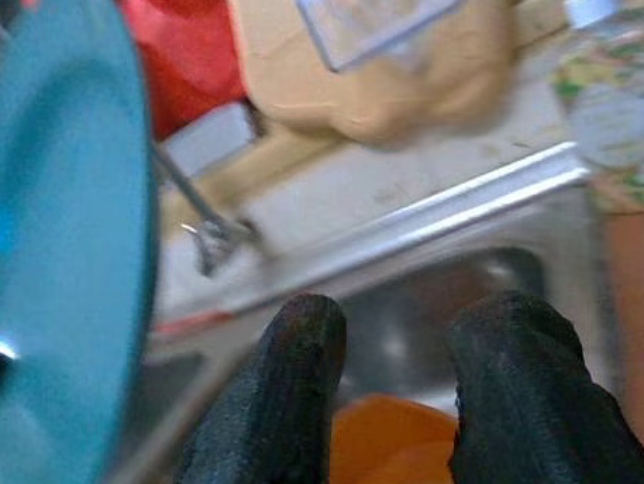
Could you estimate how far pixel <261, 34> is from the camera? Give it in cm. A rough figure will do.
Pixel <261, 34> sits about 55cm away.
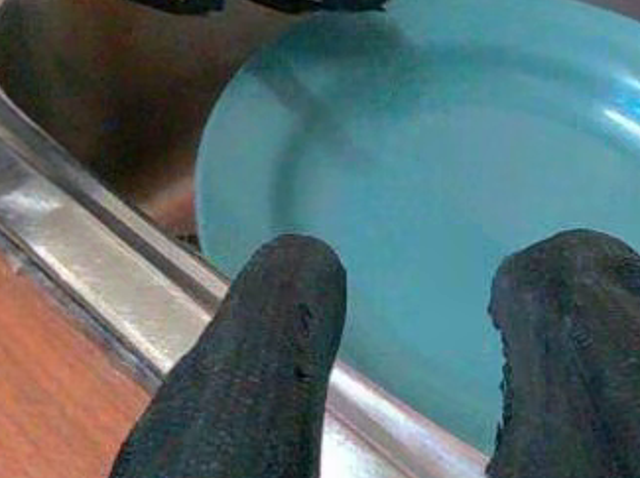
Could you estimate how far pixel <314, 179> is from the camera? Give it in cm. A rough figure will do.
Pixel <314, 179> sits about 28cm away.
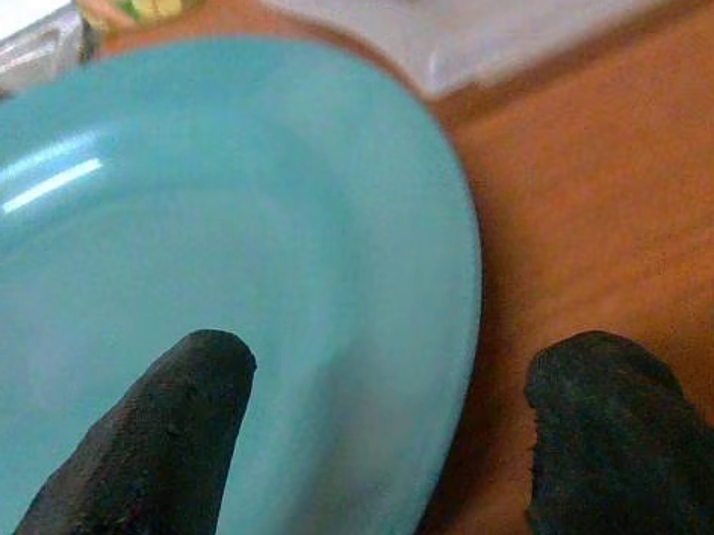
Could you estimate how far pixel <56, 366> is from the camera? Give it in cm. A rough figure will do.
Pixel <56, 366> sits about 17cm away.
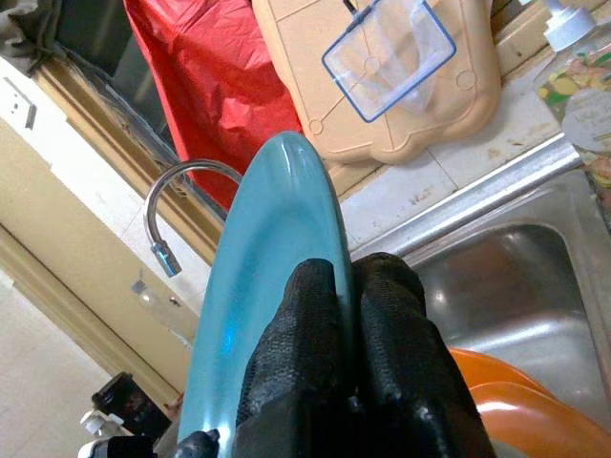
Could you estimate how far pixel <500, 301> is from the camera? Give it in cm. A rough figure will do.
Pixel <500, 301> sits about 45cm away.
